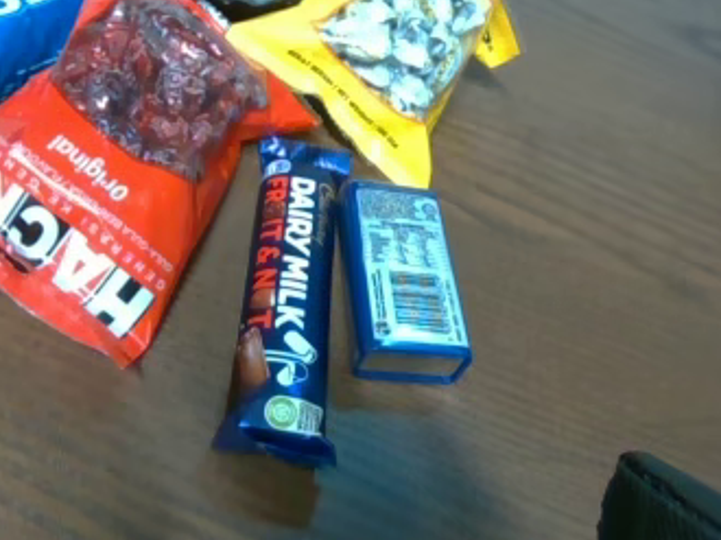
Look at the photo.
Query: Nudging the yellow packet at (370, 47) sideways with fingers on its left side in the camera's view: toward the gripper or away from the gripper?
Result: away from the gripper
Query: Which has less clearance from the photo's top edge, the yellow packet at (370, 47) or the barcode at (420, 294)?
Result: the yellow packet
